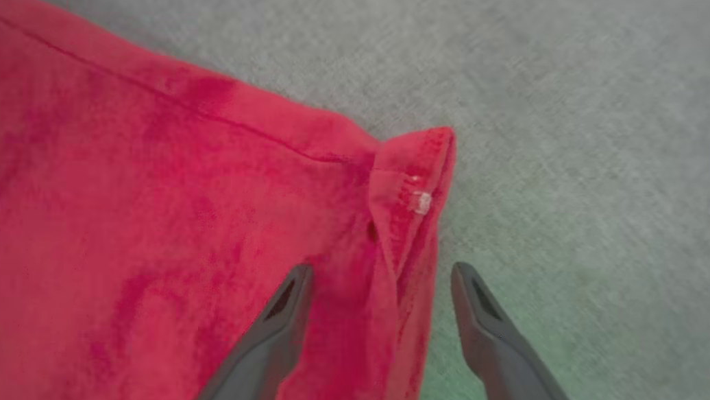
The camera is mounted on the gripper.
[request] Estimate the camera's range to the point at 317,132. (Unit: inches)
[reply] 4.3
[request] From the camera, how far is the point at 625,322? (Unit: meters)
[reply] 0.107
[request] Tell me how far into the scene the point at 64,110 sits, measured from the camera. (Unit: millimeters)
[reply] 116
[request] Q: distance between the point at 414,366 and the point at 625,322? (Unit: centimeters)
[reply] 7.5
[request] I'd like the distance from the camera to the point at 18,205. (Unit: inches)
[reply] 4.4
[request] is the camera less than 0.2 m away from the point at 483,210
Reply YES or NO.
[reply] YES
